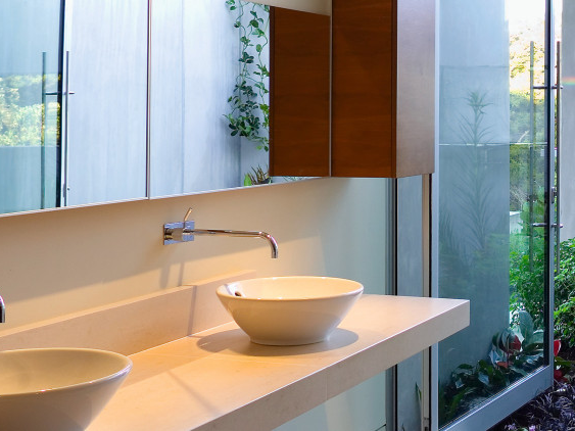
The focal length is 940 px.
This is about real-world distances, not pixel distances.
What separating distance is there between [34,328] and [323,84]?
145 cm

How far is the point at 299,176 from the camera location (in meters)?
3.02

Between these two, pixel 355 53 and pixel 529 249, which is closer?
pixel 355 53

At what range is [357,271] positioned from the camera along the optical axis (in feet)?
11.3

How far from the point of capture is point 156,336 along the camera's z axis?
2372 millimetres

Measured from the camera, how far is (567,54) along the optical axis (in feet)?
22.7

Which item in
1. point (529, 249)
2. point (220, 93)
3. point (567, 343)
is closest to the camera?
point (220, 93)

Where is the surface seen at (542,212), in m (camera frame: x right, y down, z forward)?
(1.19, -0.01, 4.40)

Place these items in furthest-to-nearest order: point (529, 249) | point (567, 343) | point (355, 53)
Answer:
point (567, 343), point (529, 249), point (355, 53)

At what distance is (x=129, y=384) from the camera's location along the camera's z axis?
1.97 metres

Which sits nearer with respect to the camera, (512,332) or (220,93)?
(220,93)

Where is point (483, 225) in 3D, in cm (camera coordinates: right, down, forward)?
(82, 4, 393)

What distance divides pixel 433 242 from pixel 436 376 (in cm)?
51

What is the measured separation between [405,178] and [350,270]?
45 cm

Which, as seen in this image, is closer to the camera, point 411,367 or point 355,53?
point 355,53

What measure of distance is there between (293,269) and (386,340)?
83 centimetres

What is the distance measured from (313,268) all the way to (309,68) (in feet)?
2.21

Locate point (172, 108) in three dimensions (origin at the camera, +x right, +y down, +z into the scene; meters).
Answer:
(-0.30, -0.27, 2.43)

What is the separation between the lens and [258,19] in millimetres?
2801

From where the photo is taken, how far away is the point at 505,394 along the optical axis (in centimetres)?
415

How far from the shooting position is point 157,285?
2487 mm

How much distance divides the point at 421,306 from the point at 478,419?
139 cm

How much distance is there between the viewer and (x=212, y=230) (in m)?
2.55
